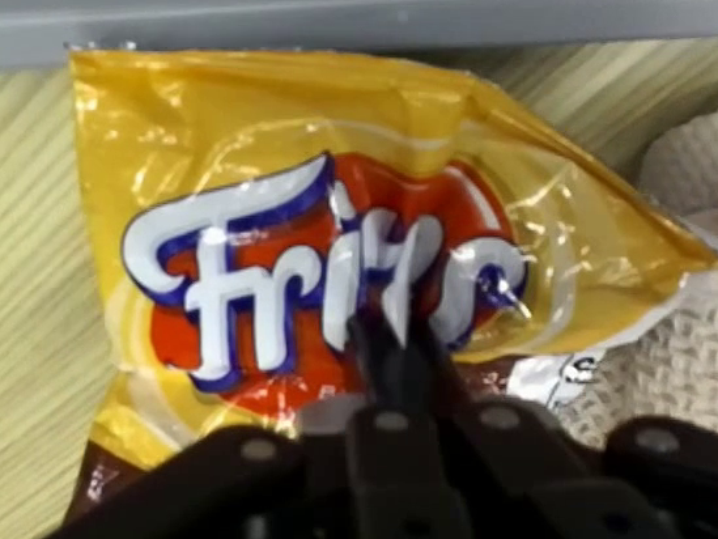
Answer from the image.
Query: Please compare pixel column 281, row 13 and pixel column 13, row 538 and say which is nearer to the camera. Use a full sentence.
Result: Of pixel column 281, row 13 and pixel column 13, row 538, the one in front from the camera's view is pixel column 281, row 13.
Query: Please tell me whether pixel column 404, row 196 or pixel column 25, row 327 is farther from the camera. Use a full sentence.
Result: Measured from the camera, the farther of pixel column 404, row 196 and pixel column 25, row 327 is pixel column 25, row 327.
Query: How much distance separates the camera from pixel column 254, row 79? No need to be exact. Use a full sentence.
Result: Looking through the camera, pixel column 254, row 79 is about 16cm away.
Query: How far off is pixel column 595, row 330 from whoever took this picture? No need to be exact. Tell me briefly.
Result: Measured from the camera, pixel column 595, row 330 is 17cm away.
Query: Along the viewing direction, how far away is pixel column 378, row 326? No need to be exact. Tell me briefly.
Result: From the lens, pixel column 378, row 326 is about 16cm away.
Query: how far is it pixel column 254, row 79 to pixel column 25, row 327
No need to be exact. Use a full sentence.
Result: Going straight from pixel column 254, row 79 to pixel column 25, row 327 covers 12cm.
